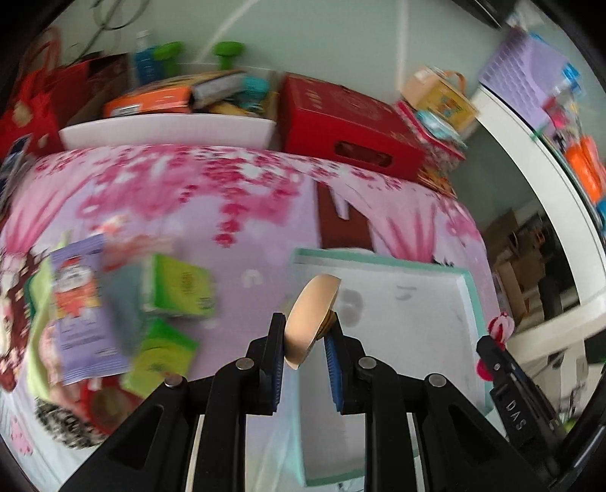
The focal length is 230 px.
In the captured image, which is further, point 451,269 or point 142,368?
point 451,269

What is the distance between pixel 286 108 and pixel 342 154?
155 mm

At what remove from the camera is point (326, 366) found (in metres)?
0.21

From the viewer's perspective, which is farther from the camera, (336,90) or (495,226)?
(495,226)

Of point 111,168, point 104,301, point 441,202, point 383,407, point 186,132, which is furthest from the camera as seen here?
point 441,202

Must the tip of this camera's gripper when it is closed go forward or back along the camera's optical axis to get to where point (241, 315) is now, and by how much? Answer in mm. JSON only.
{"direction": "forward", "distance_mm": 82}

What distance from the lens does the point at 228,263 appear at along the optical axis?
0.764ft

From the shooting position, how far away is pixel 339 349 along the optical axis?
87mm

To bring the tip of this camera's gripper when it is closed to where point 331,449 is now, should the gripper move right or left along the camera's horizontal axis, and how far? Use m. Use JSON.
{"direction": "right", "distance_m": 0.029}

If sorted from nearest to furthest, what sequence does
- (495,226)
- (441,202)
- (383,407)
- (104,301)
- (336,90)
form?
(383,407)
(104,301)
(441,202)
(336,90)
(495,226)

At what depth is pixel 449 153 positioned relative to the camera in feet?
1.67

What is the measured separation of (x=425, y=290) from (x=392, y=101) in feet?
1.98

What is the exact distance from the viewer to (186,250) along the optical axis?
0.22 meters

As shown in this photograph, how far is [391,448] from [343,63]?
2.328 ft

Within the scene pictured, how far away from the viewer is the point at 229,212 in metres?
0.26

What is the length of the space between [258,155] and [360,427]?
376mm

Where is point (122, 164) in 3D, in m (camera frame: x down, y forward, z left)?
(-0.137, 0.238, 0.256)

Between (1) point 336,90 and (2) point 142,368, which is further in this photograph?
(1) point 336,90

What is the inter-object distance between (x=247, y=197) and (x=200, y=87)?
0.20 meters

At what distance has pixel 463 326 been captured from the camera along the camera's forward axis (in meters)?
0.29

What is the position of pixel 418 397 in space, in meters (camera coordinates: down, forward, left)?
(0.047, 0.062, -0.040)

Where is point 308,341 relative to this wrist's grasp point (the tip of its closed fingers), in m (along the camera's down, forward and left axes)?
(-0.001, -0.038, -0.003)

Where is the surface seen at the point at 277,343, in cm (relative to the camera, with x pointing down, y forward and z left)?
(3.3, 9.0, 1.0)

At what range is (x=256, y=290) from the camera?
0.754 ft

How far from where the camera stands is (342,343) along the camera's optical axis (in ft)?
0.30

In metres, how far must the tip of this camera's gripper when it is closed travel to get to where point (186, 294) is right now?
0.10

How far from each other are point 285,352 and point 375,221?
0.28 meters
